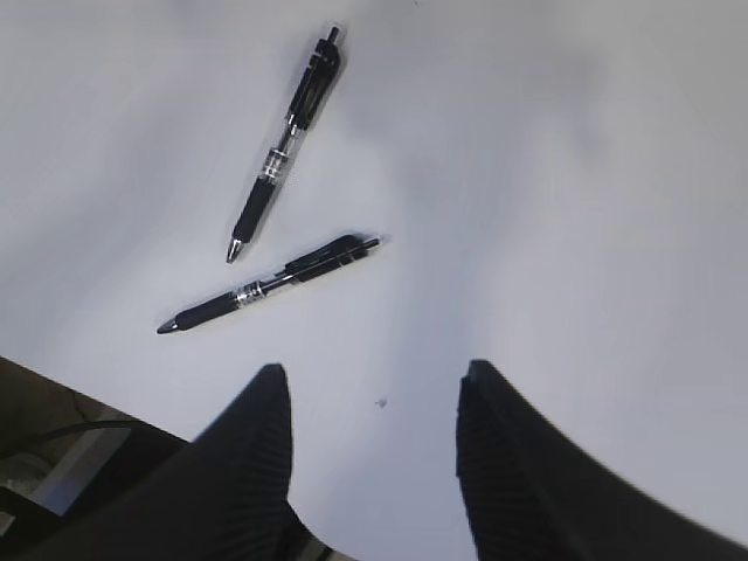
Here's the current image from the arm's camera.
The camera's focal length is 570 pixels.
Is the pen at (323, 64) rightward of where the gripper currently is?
nope
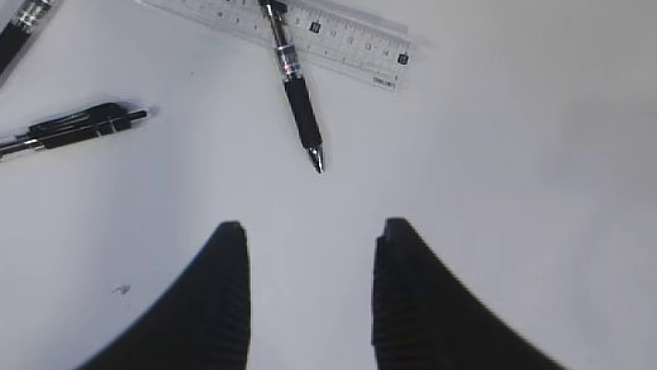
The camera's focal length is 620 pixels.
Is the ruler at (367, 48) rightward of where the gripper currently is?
yep
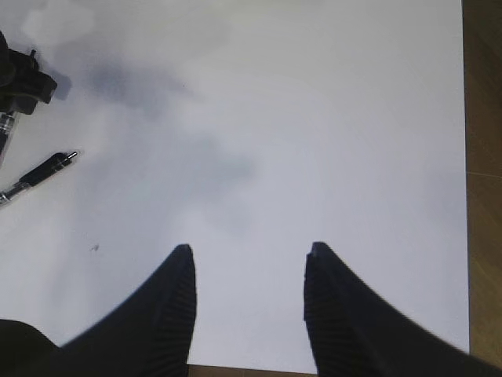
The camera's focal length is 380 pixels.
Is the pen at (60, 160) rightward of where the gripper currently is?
nope
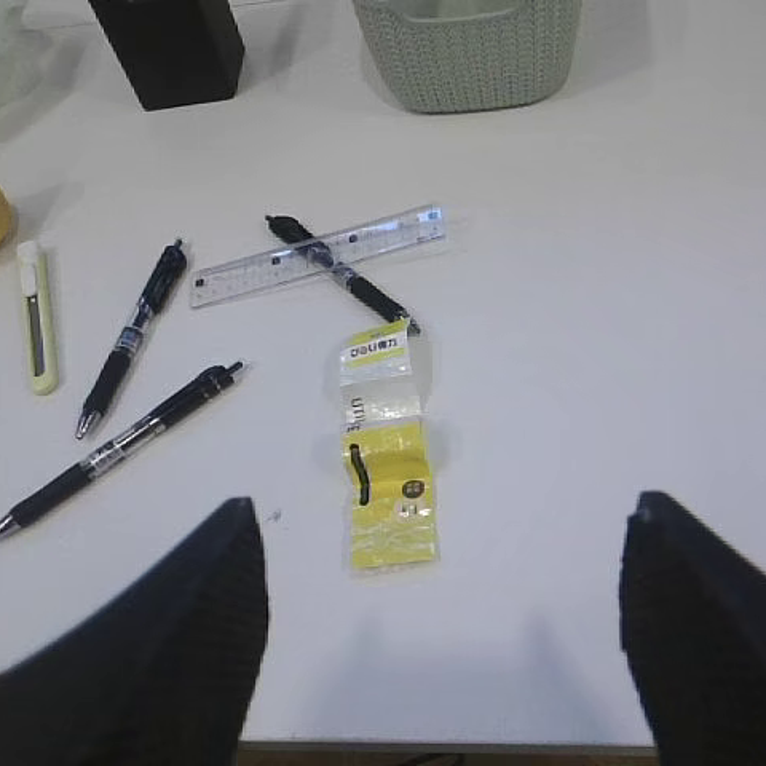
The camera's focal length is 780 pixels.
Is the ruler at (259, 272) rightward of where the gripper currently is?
nope
